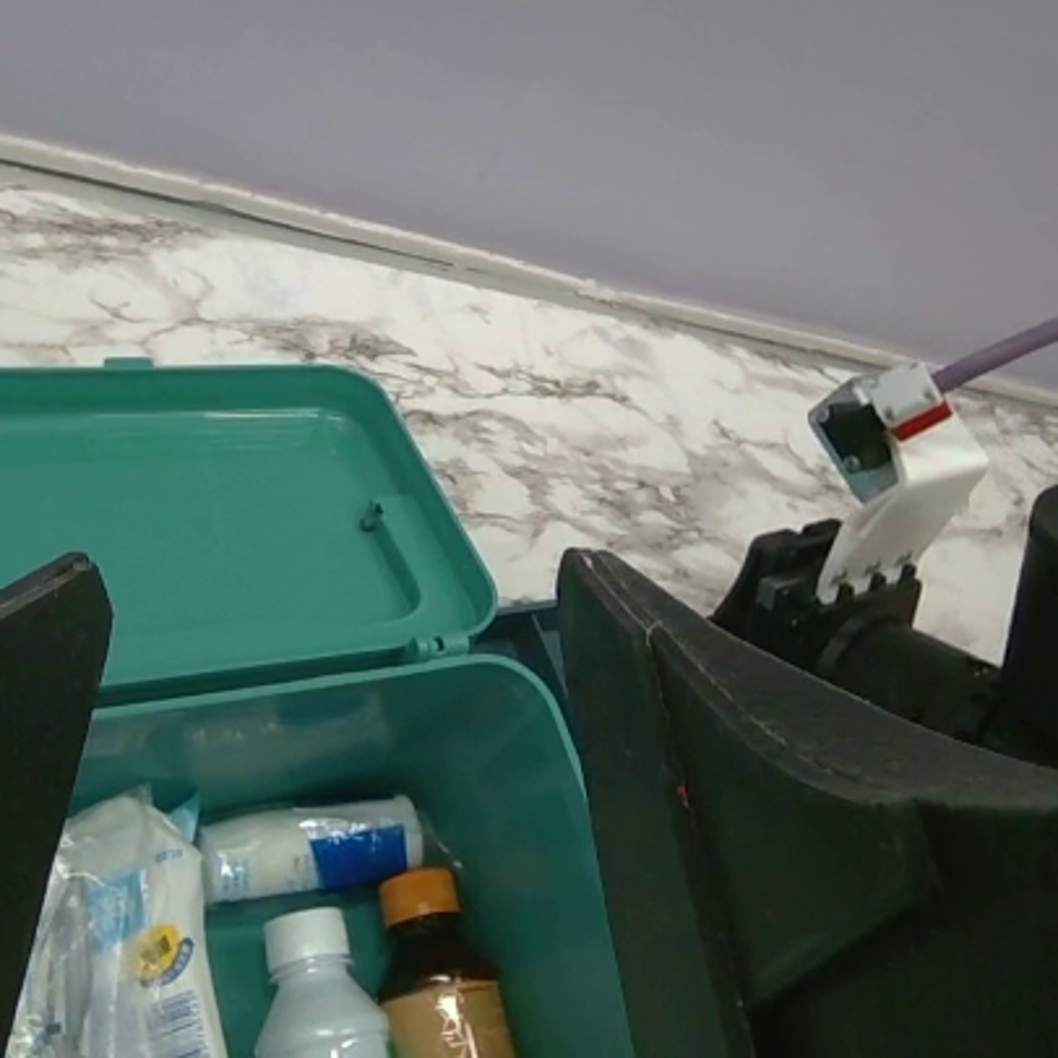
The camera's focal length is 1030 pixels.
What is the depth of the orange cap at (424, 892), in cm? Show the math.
Physical size ≈ 2.7 cm
Edges: (382, 903), (453, 886)
Apparent size = √((453 − 382)² + (903 − 886)²) = 73 px
Depth = focal length × physical size / apparent size = 1030 × 2.7 / 73 = 38.1 cm
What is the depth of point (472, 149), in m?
0.63
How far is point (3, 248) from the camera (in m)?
0.55
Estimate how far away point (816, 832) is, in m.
0.07
